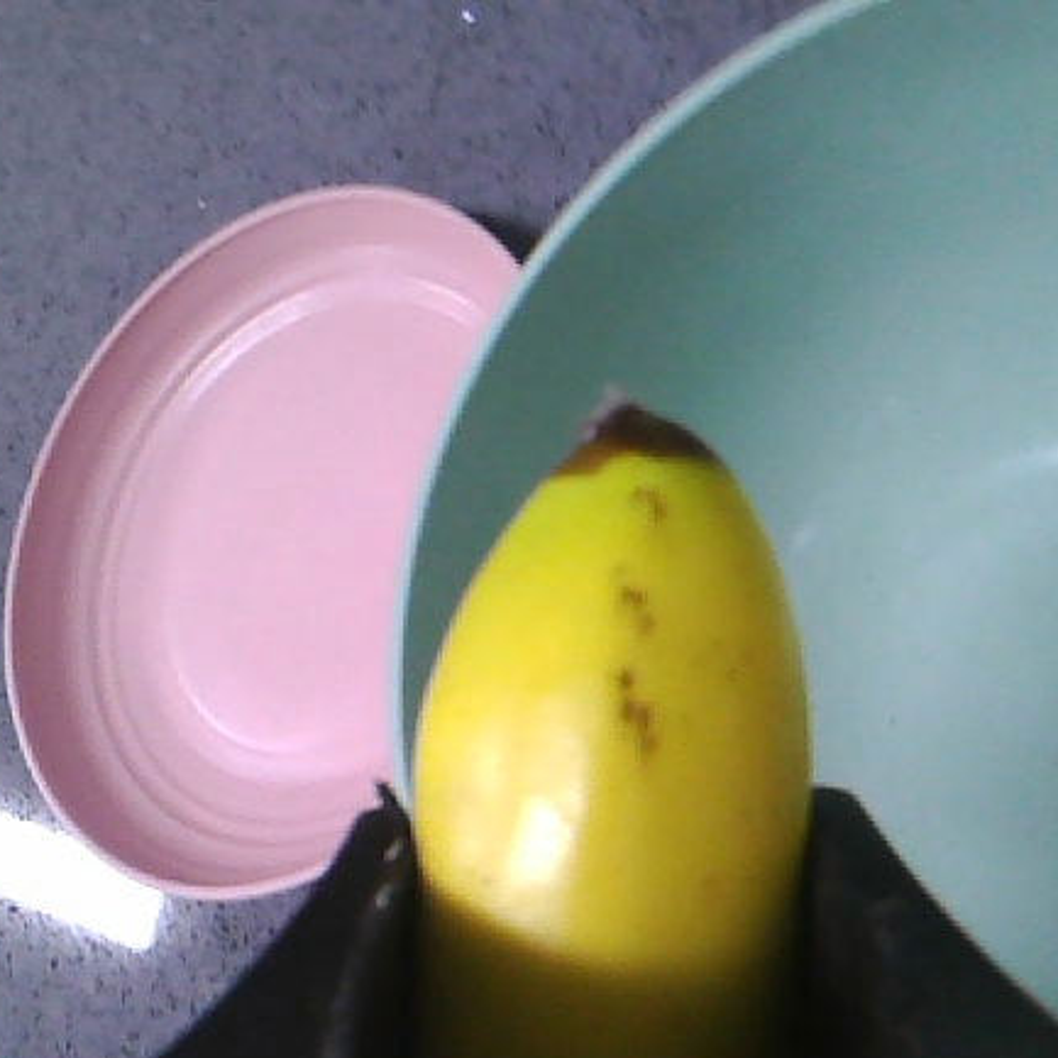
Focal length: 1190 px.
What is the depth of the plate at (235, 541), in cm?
34.2
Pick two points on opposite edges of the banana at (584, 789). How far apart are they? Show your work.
True span ≈ 3.3 cm
Edge pixels: (413, 787), (809, 792)
Apparent span = sqrt((809 - 413)^2 + (792 - 787)^2) = 396 px
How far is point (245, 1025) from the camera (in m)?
0.077
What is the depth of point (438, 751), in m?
0.098
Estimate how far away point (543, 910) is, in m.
0.088
